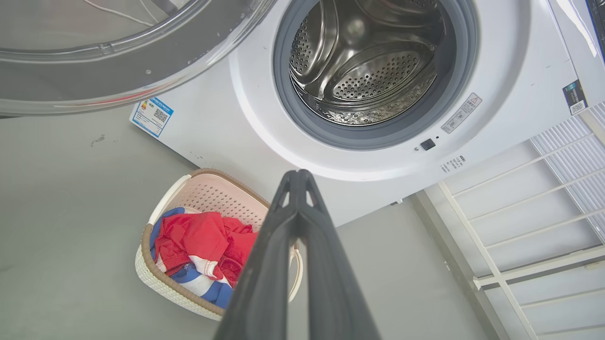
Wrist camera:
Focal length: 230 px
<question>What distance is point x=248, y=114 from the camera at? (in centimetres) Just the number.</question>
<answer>48.7</answer>
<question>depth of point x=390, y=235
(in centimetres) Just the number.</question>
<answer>122.3</answer>
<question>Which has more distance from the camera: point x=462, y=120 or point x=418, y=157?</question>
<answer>point x=418, y=157</answer>
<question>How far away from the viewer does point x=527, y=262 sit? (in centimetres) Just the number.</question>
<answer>153.9</answer>
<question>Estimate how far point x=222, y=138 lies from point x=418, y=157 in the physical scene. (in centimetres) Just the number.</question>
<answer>44.3</answer>
